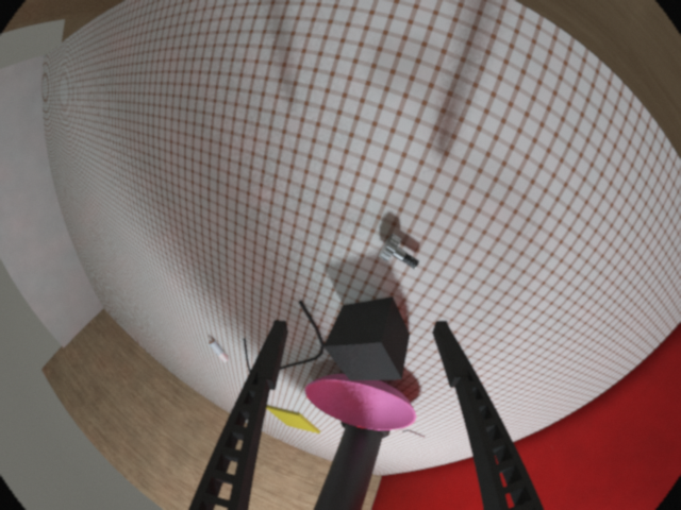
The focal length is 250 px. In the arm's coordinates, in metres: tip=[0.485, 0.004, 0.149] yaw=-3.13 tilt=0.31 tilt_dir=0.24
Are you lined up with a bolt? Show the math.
Bolt: at (397, 252)
Where the gripper would land: (385, 258)
Gap right in the image: about 0.007 m
Gap up in the image: about 0.003 m
Image right, in the arm's axes = (cos(yaw), sin(yaw)) = (cos(-3.13), sin(-3.13)) = (-1.000, -0.012)
Image up, in the arm's axes = (-sin(yaw), cos(yaw)) = (0.012, -1.000)
Move = gap right * image right + gap up * image up = 0.007 * (-1.000, -0.012) + 0.003 * (0.012, -1.000) = (-0.007, -0.003) m
Target = tip + move = (0.485, 0.004) + (-0.007, -0.003) = (0.478, 0.001) m
Length of the move = sqrt((-0.007)^2 + (-0.003)^2) = 0.008 m
Lined up (within 0.02 m)? 0.008 < 0.02, so yes
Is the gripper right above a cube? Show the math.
Cube: at (369, 340)
Where the gripper would land: (385, 258)
Gap right in the image: about 0.000 m
Gap up in the image: about -0.054 m
Image right, in the arm's axes = (cos(yaw), sin(yaw)) = (cos(-3.13), sin(-3.13)) = (-1.000, -0.012)
Image up, in the arm's axes = (-sin(yaw), cos(yaw)) = (0.012, -1.000)
Move = gap right * image right + gap up * image up = 0.000 * (-1.000, -0.012) + (-0.054) * (0.012, -1.000) = (-0.001, 0.054) m
Target = tip + move = (0.485, 0.004) + (-0.001, 0.054) = (0.484, 0.058) m
Length of the move = sqrt((-0.001)^2 + 0.054^2) = 0.054 m
Lined up (within 0.02 m)? 0.054 >= 0.02, so no
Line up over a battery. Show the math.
Battery: at (218, 350)
Where the gripper would land: (385, 258)
Gap right in the image: about -0.258 m
Gap up in the image: about -0.260 m
Image right, in the arm's axes = (cos(yaw), sin(yaw)) = (cos(-3.13), sin(-3.13)) = (-1.000, -0.012)
Image up, in the arm's axes = (-sin(yaw), cos(yaw)) = (0.012, -1.000)
Move = gap right * image right + gap up * image up = -0.258 * (-1.000, -0.012) + (-0.260) * (0.012, -1.000) = (0.255, 0.263) m
Target = tip + move = (0.485, 0.004) + (0.255, 0.263) = (0.740, 0.267) m
Length of the move = sqrt(0.255^2 + 0.263^2) = 0.366 m
Lined up before the move (within 0.02 m)? 0.366 >= 0.02, so no
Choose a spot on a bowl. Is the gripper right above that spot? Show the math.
Bowl: at (361, 403)
Where the gripper would land: (385, 258)
Gap right in the image: about -0.001 m
Gap up in the image: about -0.273 m
Image right, in the arm's axes = (cos(yaw), sin(yaw)) = (cos(-3.13), sin(-3.13)) = (-1.000, -0.012)
Image up, in the arm's axes = (-sin(yaw), cos(yaw)) = (0.012, -1.000)
Move = gap right * image right + gap up * image up = -0.001 * (-1.000, -0.012) + (-0.273) * (0.012, -1.000) = (-0.002, 0.273) m
Target = tip + move = (0.485, 0.004) + (-0.002, 0.273) = (0.483, 0.277) m
Length of the move = sqrt((-0.002)^2 + 0.273^2) = 0.273 m
Lined up (within 0.02 m)? 0.273 >= 0.02, so no
